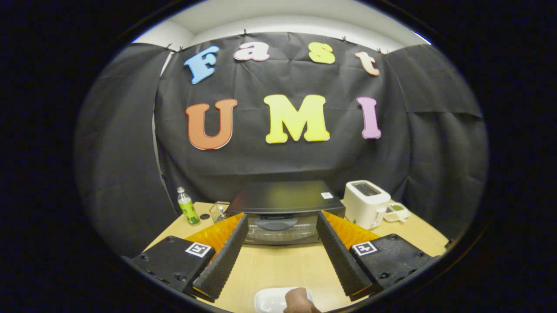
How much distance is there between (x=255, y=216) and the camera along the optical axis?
0.323 m

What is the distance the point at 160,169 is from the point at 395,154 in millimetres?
1582

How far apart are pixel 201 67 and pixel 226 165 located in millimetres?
822

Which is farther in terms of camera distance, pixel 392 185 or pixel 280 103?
pixel 392 185

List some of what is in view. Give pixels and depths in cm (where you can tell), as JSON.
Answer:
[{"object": "white pop-up toaster", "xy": [367, 203], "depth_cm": 38.4}, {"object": "green bottle", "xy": [188, 206], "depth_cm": 44.3}, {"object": "small white plate", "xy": [270, 300]}, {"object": "small white dish", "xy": [397, 212], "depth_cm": 45.7}, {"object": "small wire basket", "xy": [219, 211]}, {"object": "black toaster oven", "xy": [285, 204], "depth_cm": 36.0}]

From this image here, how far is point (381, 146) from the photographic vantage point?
76.9cm

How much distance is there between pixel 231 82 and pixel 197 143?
17.96 inches

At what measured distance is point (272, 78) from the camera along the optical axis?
705 millimetres

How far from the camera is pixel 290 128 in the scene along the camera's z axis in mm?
729

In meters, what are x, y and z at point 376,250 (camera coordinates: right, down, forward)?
(0.057, 0.061, 0.054)

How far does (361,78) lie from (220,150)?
42.84 inches

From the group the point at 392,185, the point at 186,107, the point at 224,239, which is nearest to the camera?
the point at 224,239

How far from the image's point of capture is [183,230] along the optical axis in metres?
0.430

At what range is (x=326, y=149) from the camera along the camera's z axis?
735mm

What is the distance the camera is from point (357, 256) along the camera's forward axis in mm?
55

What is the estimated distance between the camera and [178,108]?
650 mm

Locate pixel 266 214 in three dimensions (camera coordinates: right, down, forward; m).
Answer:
(-0.037, 0.147, 0.321)

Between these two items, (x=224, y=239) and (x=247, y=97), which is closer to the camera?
(x=224, y=239)
